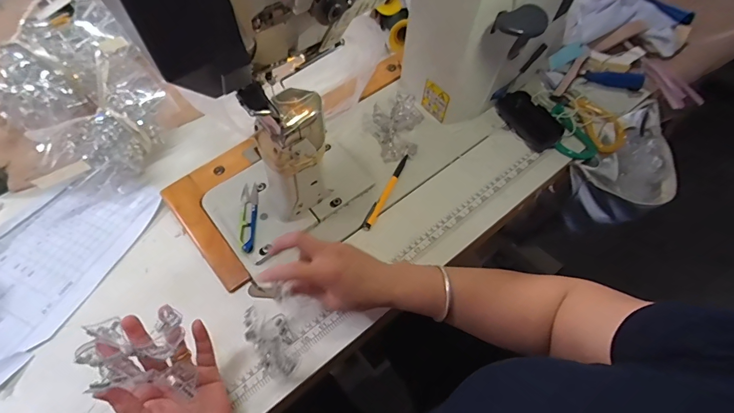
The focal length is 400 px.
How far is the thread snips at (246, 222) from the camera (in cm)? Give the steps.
Edge pixels: (253, 183), (249, 253)
Actual size ≈ 9.5 cm
Size in the image = sqrt((253 - 249)^2 + (253 - 183)^2) = 70 px
Distance from the camera = focal length * actual size / size in the image = 400 * 9.5 / 70 = 54.3 cm
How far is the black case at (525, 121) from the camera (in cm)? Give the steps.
Edge pixels: (504, 95), (553, 147)
Actual size ≈ 11.5 cm
Size in the image = sqrt((553 - 504)^2 + (147 - 95)^2) = 71 px
Distance from the camera = focal length * actual size / size in the image = 400 * 11.5 / 71 = 64.8 cm
